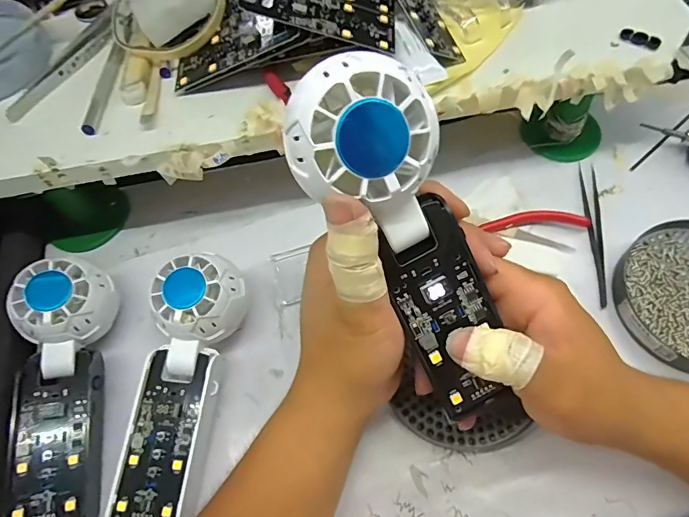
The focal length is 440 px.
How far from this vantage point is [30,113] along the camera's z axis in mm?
342

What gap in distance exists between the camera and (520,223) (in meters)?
0.349

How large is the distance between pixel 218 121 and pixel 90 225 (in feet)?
0.528

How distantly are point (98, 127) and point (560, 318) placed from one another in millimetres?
323

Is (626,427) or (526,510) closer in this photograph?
(626,427)

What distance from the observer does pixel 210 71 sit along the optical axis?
1.052ft

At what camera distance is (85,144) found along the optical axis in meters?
0.318

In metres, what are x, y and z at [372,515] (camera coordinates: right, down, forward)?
(0.018, 0.159, 0.262)

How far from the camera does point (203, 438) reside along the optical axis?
0.276 meters

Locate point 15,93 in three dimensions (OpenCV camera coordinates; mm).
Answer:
(-241, -120, 348)

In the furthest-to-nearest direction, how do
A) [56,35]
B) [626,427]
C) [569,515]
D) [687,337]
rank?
[56,35] > [687,337] > [569,515] > [626,427]

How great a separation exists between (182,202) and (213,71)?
0.122 metres

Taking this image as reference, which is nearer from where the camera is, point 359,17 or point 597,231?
point 359,17

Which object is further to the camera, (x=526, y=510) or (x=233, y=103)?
(x=233, y=103)

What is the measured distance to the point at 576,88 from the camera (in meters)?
0.309

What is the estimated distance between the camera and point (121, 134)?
320 mm

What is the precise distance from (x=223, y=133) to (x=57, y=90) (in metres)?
0.144

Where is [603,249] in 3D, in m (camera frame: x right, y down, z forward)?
(0.202, -0.006, 0.331)

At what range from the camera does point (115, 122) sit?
0.327 metres

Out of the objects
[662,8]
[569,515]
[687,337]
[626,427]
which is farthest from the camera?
[662,8]

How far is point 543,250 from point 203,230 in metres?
0.281

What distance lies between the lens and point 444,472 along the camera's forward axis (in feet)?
0.892

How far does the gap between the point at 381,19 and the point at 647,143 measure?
0.832 feet
